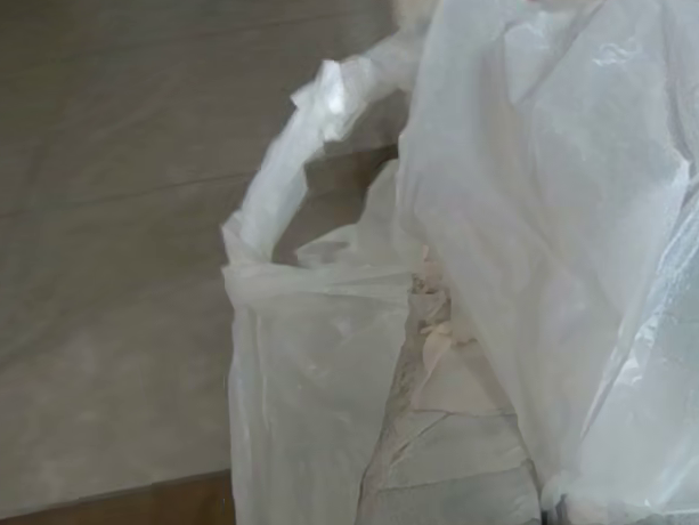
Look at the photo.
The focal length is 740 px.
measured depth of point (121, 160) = 145 cm.
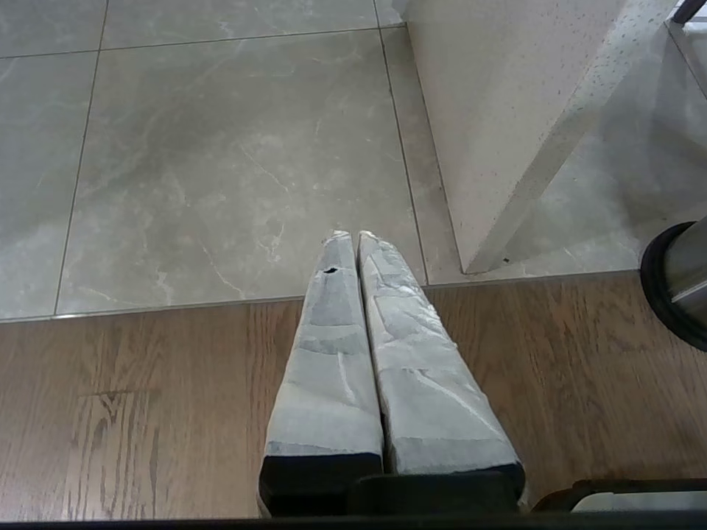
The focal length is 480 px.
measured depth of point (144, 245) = 79 cm.
